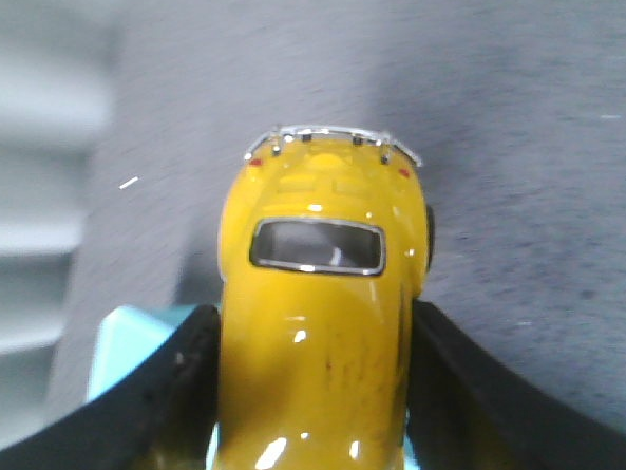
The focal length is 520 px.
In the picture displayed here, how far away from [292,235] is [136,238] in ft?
1.167

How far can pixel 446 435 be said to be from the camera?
8.0 centimetres

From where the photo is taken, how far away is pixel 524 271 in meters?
0.288

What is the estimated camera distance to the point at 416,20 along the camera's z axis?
320 mm

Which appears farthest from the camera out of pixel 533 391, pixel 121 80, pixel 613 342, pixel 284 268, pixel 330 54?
pixel 121 80

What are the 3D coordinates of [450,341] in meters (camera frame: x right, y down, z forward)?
(0.024, 0.019, 0.093)

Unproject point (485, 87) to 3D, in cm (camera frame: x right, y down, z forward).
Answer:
(9.9, -8.5, 29.8)

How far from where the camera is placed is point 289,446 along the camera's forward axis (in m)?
0.092

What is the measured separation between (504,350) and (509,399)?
0.236 meters

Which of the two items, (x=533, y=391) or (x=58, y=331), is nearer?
(x=533, y=391)

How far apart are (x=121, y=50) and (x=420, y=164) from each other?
11.26 inches

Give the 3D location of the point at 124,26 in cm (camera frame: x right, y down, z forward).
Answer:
(-15.9, -17.6, 43.8)

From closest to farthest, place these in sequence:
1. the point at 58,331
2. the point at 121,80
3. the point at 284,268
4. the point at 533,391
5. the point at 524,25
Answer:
the point at 533,391 → the point at 284,268 → the point at 524,25 → the point at 121,80 → the point at 58,331

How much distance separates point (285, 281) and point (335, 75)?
0.275 meters

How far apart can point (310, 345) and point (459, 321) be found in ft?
0.753

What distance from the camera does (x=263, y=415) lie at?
9.3 centimetres

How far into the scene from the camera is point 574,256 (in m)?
0.276

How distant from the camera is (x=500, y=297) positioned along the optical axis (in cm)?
29.3

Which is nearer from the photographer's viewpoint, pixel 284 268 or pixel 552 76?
pixel 284 268

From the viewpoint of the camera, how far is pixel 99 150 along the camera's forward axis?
0.449m

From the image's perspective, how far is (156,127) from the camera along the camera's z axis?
41.9 centimetres

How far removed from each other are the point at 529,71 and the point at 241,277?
0.250 metres

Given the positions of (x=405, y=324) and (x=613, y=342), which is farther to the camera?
(x=613, y=342)
